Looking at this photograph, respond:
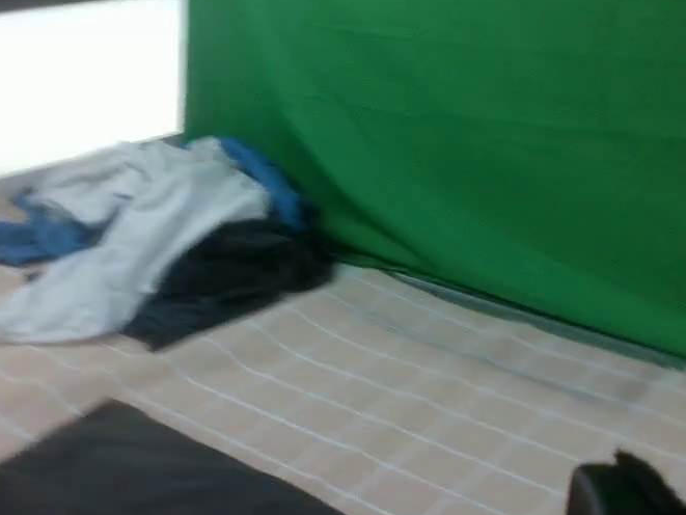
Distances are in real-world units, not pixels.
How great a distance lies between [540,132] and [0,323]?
46.0 centimetres

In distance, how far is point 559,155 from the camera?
0.749m

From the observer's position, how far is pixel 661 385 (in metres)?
0.669

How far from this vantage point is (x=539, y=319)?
2.517 feet

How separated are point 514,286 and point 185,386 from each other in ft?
0.951

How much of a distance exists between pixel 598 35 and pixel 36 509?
0.509m

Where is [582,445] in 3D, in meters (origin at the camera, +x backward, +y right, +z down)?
(-0.603, 0.153, 0.120)

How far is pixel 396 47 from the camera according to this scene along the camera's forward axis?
833mm

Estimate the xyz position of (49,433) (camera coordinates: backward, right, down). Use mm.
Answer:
(-608, -192, 115)

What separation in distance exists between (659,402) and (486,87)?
289 mm

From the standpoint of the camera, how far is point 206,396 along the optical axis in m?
0.665

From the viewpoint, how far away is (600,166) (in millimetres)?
729

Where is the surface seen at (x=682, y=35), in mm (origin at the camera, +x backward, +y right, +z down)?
(-671, 236, -154)

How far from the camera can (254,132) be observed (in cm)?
97.2

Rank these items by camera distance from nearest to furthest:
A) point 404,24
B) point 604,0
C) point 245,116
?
1. point 604,0
2. point 404,24
3. point 245,116

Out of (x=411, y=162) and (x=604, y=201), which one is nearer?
(x=604, y=201)

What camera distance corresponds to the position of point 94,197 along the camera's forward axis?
0.908 m

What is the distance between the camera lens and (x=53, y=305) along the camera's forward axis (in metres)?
0.779

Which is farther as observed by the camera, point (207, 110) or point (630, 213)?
point (207, 110)

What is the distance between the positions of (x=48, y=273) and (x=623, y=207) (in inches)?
18.95

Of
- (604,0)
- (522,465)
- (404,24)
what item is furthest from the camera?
(404,24)

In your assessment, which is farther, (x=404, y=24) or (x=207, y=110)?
(x=207, y=110)

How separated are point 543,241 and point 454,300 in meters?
0.089
